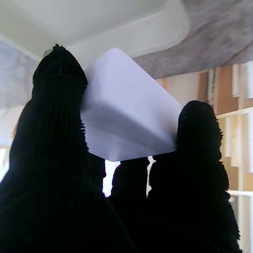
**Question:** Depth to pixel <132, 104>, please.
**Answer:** Maybe 9.3 cm.

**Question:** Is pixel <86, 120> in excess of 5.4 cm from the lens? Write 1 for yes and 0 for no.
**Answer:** 1

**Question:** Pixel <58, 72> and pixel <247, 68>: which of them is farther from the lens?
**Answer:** pixel <247, 68>

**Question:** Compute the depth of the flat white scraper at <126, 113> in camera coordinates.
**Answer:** 9.0 cm.

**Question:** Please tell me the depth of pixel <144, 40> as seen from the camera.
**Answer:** Approximately 25.9 cm.

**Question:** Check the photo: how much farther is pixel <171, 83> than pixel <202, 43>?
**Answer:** by 11.3 cm

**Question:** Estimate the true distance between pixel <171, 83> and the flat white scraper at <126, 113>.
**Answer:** 34.9 cm or so.

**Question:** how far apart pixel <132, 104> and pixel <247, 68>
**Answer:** It's about 33.1 cm.

